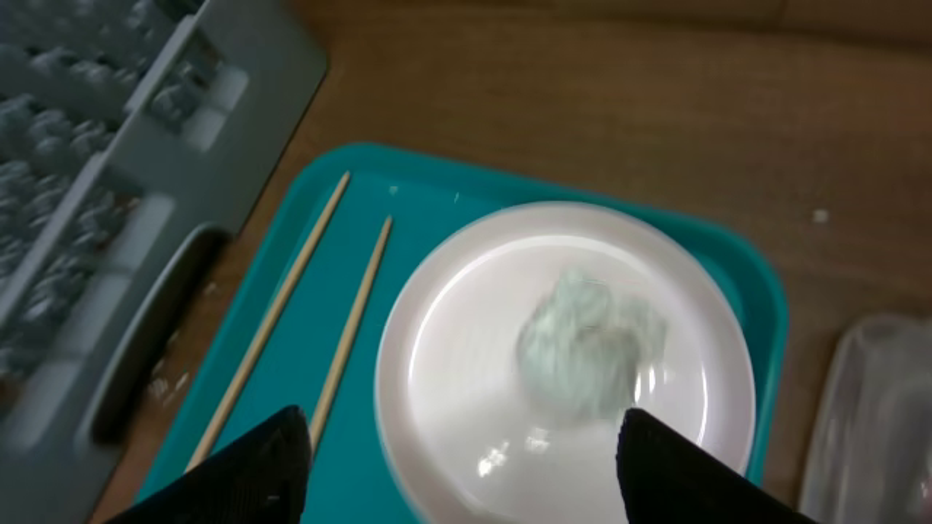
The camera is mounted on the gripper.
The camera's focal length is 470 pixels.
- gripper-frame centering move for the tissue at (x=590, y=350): right: 6.7 centimetres, then down: 7.7 centimetres
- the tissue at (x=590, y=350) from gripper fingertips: 17.1 centimetres
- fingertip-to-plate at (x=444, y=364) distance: 17.1 centimetres
